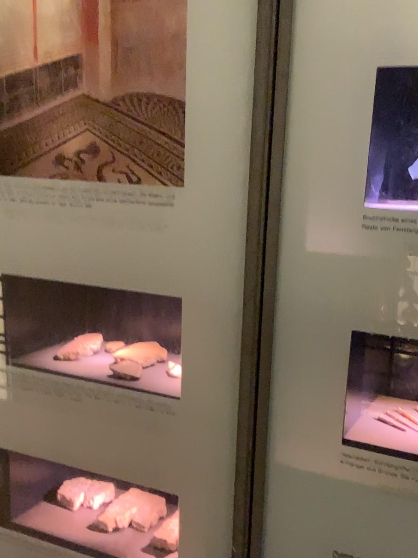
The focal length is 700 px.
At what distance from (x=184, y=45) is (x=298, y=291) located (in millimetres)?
344

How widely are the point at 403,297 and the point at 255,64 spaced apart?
1.07 ft

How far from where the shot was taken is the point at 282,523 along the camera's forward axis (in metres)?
0.94

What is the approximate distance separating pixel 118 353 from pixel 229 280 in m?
0.36

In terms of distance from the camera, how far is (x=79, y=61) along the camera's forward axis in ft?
3.22

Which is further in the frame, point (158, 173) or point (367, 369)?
point (158, 173)

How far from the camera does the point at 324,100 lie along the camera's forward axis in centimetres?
83

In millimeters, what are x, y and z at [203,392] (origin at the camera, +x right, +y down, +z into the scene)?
(-7, 159, 974)

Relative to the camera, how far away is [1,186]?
1.08 metres

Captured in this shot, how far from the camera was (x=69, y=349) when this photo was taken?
1248 millimetres

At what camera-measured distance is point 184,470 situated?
101 cm

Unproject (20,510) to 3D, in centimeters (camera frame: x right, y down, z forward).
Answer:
(-34, 42, 125)

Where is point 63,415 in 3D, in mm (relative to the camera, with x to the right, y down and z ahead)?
(-232, 217, 1099)

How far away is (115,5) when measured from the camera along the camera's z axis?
0.94m

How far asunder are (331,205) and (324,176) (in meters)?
0.04

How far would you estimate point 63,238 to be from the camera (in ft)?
3.41

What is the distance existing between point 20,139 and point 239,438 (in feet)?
1.77

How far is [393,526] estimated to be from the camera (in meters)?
0.87

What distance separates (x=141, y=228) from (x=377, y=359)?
37cm
